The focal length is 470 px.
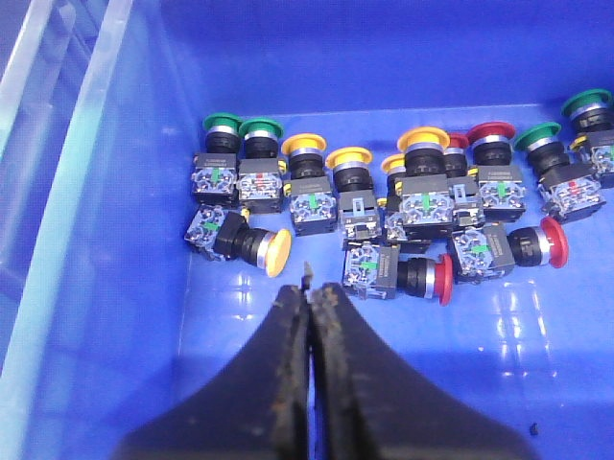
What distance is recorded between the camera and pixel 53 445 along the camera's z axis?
0.654ft

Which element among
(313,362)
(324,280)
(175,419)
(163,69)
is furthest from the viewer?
(324,280)

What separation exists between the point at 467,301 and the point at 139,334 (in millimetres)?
230

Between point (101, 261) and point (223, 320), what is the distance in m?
0.129

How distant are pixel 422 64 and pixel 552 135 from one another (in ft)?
0.386

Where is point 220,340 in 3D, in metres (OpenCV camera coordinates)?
(-0.064, 0.095, 0.344)

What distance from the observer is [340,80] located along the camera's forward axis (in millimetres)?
395

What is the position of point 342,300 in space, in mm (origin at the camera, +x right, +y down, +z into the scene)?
(8, 20, 103)

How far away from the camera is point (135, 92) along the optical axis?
0.290 meters

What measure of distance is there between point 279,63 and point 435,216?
0.171m

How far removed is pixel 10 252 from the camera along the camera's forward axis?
246mm

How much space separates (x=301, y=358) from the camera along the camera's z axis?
0.291ft

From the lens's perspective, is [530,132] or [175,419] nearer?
[175,419]

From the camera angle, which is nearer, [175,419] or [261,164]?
[175,419]

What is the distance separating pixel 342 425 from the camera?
0.211ft

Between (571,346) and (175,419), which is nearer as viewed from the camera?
(175,419)

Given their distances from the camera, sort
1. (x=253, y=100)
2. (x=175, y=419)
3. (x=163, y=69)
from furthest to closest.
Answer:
(x=253, y=100), (x=163, y=69), (x=175, y=419)

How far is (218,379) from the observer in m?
0.072

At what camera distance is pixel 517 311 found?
13.66 inches

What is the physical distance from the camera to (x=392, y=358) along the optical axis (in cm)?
7.9

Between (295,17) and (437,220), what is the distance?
0.176 m

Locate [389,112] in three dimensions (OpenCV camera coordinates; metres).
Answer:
(0.074, -0.089, 0.430)

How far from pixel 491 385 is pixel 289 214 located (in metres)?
0.193
